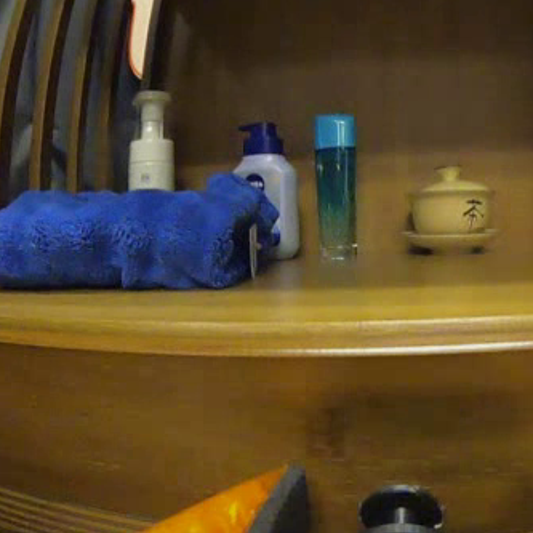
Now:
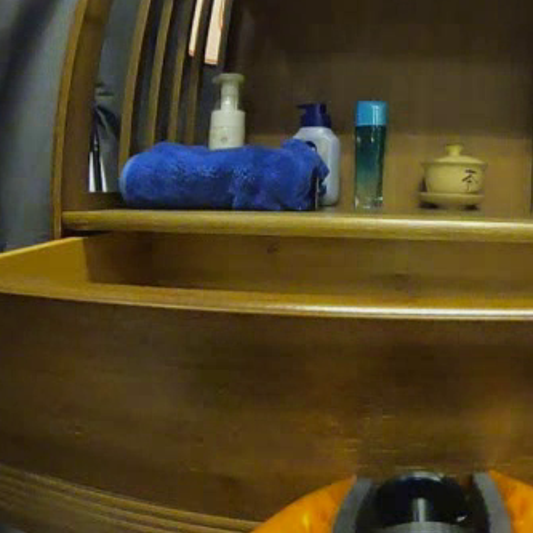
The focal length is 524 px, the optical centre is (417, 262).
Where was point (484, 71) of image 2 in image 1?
[479, 68]
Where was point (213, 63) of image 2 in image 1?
[136, 80]
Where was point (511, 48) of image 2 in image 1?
[512, 38]
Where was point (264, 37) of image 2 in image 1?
[201, 45]
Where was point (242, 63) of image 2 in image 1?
[173, 78]
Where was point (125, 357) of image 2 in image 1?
moved
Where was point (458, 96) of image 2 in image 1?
[448, 103]
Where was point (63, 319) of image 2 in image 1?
moved
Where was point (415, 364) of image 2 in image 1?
moved
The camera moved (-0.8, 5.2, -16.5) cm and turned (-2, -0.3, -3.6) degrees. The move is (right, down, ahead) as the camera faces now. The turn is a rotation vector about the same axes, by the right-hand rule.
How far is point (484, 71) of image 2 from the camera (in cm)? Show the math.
Match in image 1: (479, 68)
Lens distortion: too large to triangulate
Depth ≈ 72.5 cm
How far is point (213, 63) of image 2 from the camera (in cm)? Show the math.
Match in image 1: (136, 80)
Lens distortion: too large to triangulate
Depth ≈ 67.3 cm
